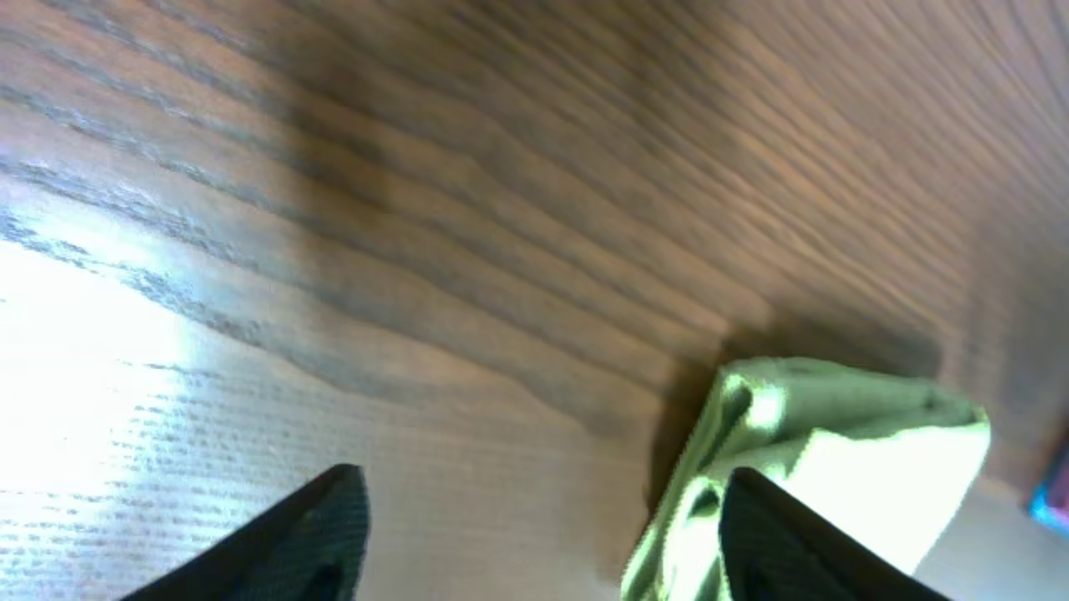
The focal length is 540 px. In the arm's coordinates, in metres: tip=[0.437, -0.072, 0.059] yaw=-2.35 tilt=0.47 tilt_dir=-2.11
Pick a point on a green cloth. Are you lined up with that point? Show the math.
Green cloth: at (862, 439)
Spot straight below the gripper: (430, 348)
Gap right in the image ~ 0.124 m
Gap up in the image ~ -0.036 m
Image right, in the arm's axes = (cos(yaw), sin(yaw)) = (cos(-2.35), sin(-2.35)) = (-0.703, -0.711)
Image up, in the arm's axes = (-sin(yaw), cos(yaw)) = (0.711, -0.703)
Move = gap right * image right + gap up * image up = 0.124 * (-0.703, -0.711) + (-0.036) * (0.711, -0.703) = (-0.113, -0.063) m
Goal = tip + move = (0.437, -0.072) + (-0.113, -0.063) = (0.324, -0.135) m
Length of the move = sqrt((-0.113)**2 + (-0.063)**2) = 0.129 m
Lined up (within 0.02 m)? 0.129 >= 0.02, so no
